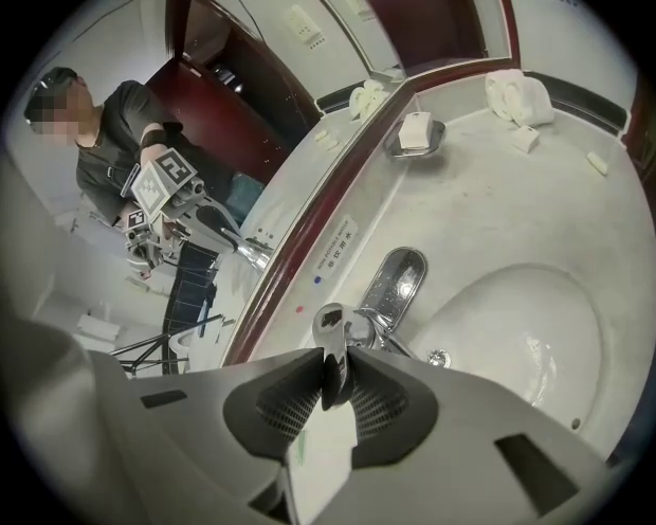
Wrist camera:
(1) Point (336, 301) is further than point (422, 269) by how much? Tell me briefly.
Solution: About 2.3 inches.
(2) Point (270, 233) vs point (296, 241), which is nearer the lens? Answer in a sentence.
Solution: It's point (296, 241).
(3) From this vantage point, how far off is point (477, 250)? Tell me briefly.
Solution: Roughly 6.8 inches from the viewpoint.
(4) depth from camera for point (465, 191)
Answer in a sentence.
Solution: I'd say 8.0 inches.
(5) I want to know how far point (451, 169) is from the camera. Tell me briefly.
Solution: 9.0 inches from the camera.
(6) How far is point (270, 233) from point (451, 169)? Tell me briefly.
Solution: Close to 19.4 inches.
